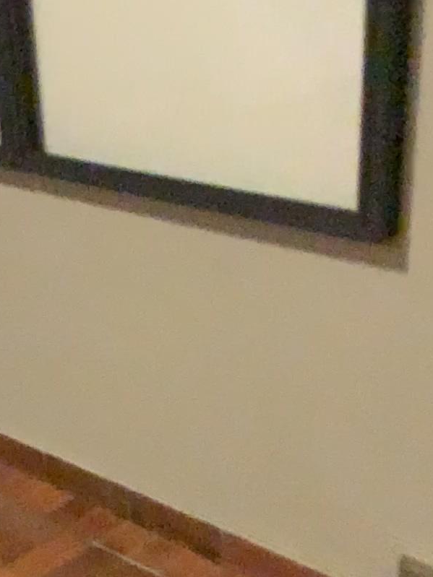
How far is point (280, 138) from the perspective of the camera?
7.16ft

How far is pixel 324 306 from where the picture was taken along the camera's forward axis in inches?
88.5

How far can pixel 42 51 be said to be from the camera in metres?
2.52

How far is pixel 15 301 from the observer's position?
2877mm

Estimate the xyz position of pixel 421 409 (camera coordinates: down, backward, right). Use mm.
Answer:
(228, -2164, 383)

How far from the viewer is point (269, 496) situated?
8.15 feet

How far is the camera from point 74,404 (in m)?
2.84

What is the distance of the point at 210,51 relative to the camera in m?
2.23

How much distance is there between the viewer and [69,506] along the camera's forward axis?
9.43ft

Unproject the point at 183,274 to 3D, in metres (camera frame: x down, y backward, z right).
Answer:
(-0.03, -2.47, -0.07)

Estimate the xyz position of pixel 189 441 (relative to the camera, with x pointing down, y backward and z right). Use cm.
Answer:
(35, -260, -6)

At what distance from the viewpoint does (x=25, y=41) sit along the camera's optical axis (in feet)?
8.27
